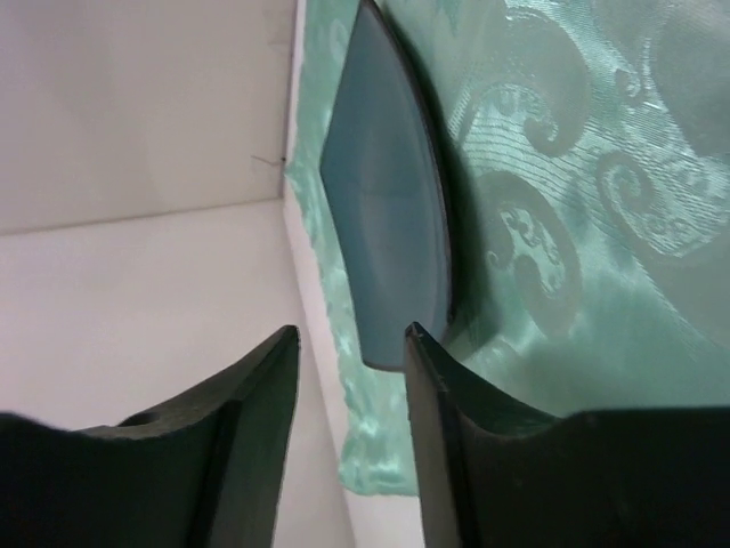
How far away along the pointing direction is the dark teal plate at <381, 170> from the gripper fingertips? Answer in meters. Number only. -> 0.122
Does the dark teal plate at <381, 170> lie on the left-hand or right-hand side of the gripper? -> right
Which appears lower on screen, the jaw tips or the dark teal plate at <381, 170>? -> the jaw tips
